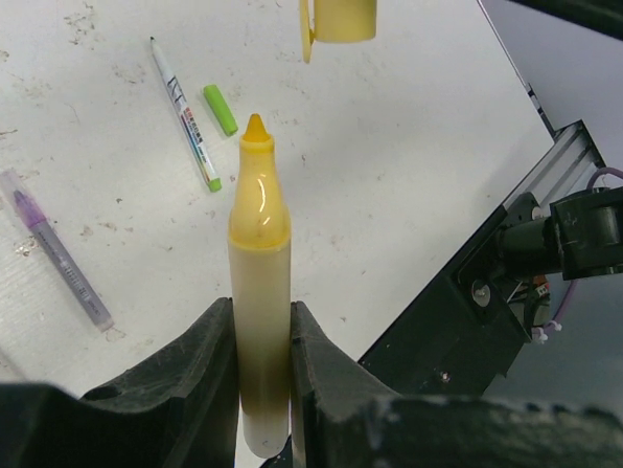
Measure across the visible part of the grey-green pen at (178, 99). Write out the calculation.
True span ≈ 13.2 cm
Edges: (153, 38), (217, 191)
Apparent span = √((217 - 153)² + (191 - 38)²) = 166 px
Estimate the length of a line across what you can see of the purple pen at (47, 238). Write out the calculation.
True span ≈ 12.1 cm
Edges: (2, 172), (108, 328)
Apparent span = √((108 - 2)² + (328 - 172)²) = 189 px
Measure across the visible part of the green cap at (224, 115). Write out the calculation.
True span ≈ 4.5 cm
Edges: (207, 85), (234, 134)
Apparent span = √((234 - 207)² + (134 - 85)²) = 56 px
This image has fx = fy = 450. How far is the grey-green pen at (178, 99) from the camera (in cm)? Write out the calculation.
Depth = focal length · true span / apparent span = 450 · 13.2 / 166 = 35.8 cm
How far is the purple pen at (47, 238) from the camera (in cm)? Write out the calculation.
Depth = focal length · true span / apparent span = 450 · 12.1 / 189 = 28.8 cm
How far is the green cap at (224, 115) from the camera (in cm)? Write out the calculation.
Depth = focal length · true span / apparent span = 450 · 4.5 / 56 = 36.2 cm
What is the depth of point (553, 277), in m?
0.581
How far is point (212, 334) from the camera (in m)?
0.106
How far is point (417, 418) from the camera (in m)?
0.033
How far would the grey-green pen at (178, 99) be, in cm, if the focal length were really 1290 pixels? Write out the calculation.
Depth = focal length · true span / apparent span = 1290 · 13.2 / 166 = 102.6 cm
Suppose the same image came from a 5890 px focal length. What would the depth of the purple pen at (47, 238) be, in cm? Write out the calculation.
Depth = focal length · true span / apparent span = 5890 · 12.1 / 189 = 377.1 cm
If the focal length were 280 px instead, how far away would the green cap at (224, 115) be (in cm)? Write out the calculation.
Depth = focal length · true span / apparent span = 280 · 4.5 / 56 = 22.5 cm
